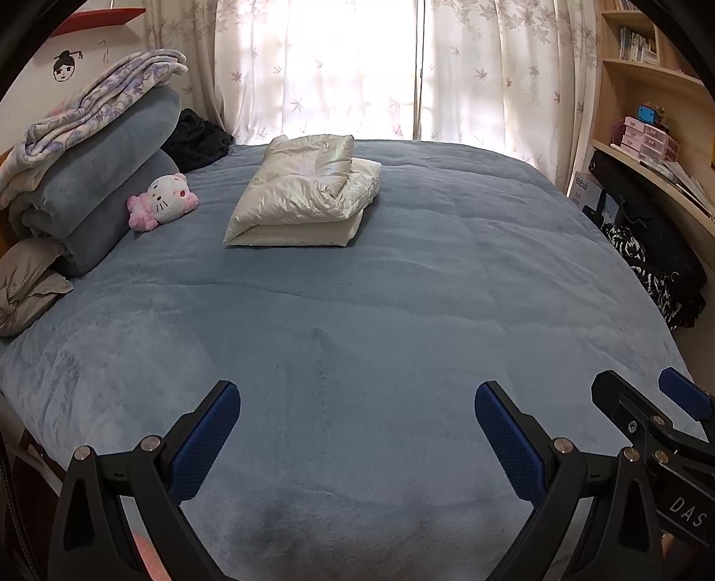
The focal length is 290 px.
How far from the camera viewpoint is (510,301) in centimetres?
44.5

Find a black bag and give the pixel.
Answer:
(652, 240)

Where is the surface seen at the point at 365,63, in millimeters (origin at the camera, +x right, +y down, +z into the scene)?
(40, -1071, 1030)

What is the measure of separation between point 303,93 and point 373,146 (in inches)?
18.77

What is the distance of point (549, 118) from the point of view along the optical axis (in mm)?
931

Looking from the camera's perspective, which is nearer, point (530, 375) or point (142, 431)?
point (142, 431)

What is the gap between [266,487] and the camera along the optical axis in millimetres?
241

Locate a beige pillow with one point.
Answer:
(23, 286)

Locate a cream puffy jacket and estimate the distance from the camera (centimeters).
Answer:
[305,194], 51.5 centimeters

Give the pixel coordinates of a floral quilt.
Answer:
(101, 100)

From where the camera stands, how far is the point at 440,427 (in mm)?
294

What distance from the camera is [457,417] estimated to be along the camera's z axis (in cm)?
30.2

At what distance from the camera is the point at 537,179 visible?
3.072 ft

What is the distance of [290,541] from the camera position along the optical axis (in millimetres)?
196

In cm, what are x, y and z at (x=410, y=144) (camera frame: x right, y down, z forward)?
(24.0, -66.1, 116.4)

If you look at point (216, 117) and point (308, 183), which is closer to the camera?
point (308, 183)

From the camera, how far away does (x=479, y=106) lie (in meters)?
1.074

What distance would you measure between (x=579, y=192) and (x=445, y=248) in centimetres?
119.2

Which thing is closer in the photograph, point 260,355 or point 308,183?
point 260,355

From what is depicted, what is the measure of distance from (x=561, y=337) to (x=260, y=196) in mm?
616

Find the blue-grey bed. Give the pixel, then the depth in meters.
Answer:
[402,314], 0.428 meters

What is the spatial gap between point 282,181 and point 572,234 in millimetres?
768
